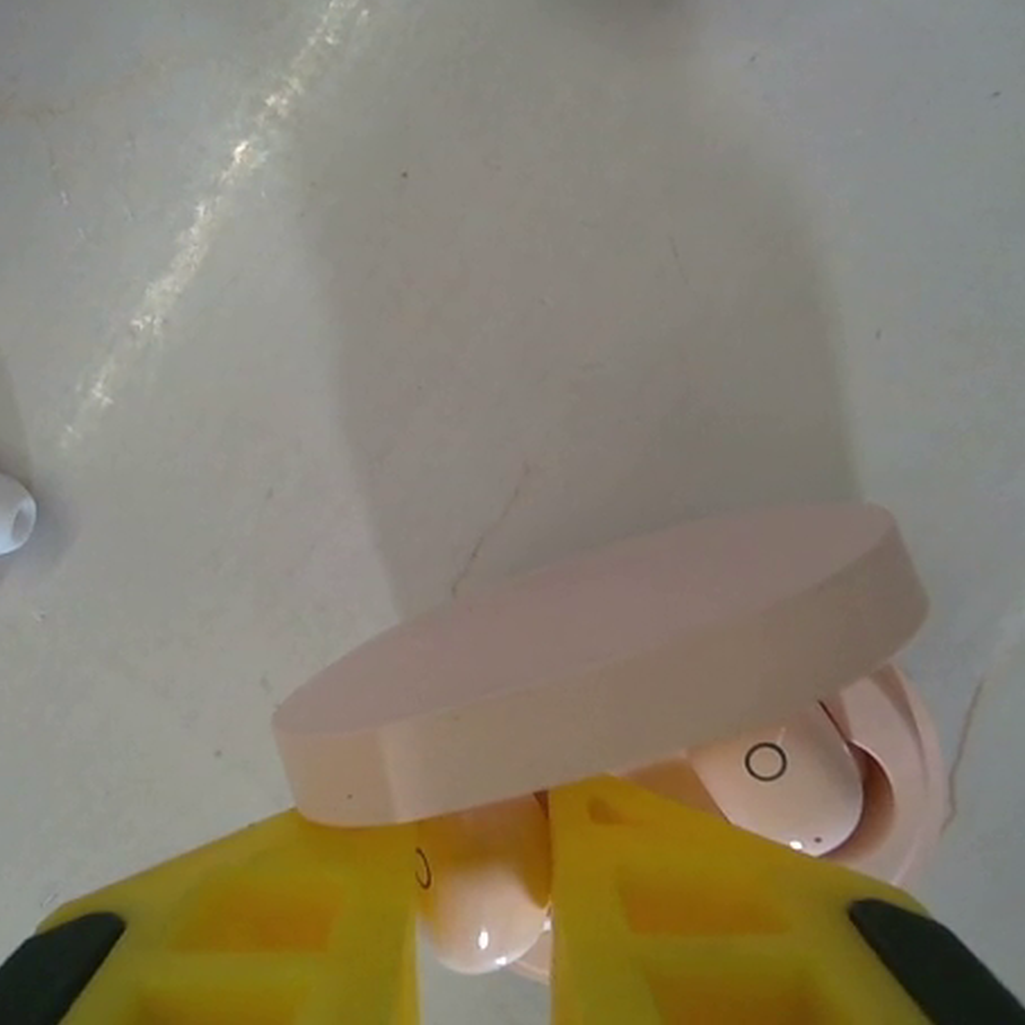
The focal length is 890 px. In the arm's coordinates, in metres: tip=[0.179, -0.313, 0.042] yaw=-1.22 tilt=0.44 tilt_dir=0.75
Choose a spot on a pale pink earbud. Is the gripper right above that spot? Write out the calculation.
Pale pink earbud: at (484, 906)
Going straight down, the gripper lands at: (485, 816)
Offset right in the picture ≈ 0.003 m
Offset up in the picture ≈ -0.004 m
Picture right, in the arm's axes = (cos(yaw), sin(yaw)) = (cos(-1.22), sin(-1.22)) = (0.344, -0.939)
Picture up, in the arm's axes = (-sin(yaw), cos(yaw)) = (0.939, 0.344)
Move = offset right × picture right + offset up × picture up = 0.003 × (0.344, -0.939) + (-0.004) × (0.939, 0.344) = (-0.003, -0.004) m
Goal = tip + move = (0.179, -0.313) + (-0.003, -0.004) = (0.176, -0.317) m
Distance to move = √((-0.003)² + (-0.004)²) = 0.005 m
Lined up (within 0.02 m)? 0.005 < 0.02, so yes
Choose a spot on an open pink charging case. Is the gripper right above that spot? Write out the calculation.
Open pink charging case: at (617, 673)
Going straight down, the gripper lands at: (485, 816)
Offset right in the picture ≈ 0.016 m
Offset up in the picture ≈ 0.023 m
Picture right, in the arm's axes = (cos(yaw), sin(yaw)) = (cos(-1.22), sin(-1.22)) = (0.344, -0.939)
Picture up, in the arm's axes = (-sin(yaw), cos(yaw)) = (0.939, 0.344)
Move = offset right × picture right + offset up × picture up = 0.016 × (0.344, -0.939) + 0.023 × (0.939, 0.344) = (0.027, -0.007) m
Goal = tip + move = (0.179, -0.313) + (0.027, -0.007) = (0.206, -0.320) m
Distance to move = √(0.027² + (-0.007)²) = 0.028 m
Lined up (within 0.02 m)? 0.028 ≥ 0.02, so no
